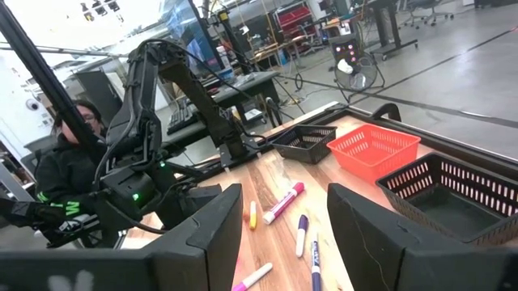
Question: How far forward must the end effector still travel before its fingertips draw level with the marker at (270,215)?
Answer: 33.2 cm ahead.

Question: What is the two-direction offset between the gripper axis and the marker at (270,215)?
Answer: Go 1.0 cm right and 24.5 cm down.

